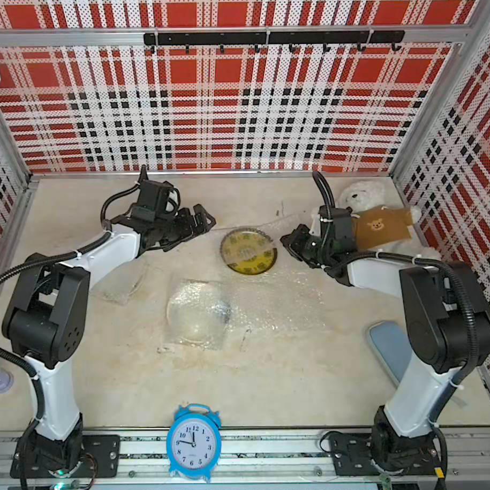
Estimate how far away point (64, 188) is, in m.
1.23
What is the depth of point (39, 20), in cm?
89.9
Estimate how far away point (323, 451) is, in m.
0.75
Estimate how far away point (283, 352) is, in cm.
88.1
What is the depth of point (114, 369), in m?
0.86
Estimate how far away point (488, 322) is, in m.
0.51
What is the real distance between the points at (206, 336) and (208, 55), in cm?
67.1
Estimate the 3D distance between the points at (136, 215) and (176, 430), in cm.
42.0
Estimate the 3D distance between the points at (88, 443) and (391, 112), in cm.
111.4
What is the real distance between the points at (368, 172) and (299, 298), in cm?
54.4
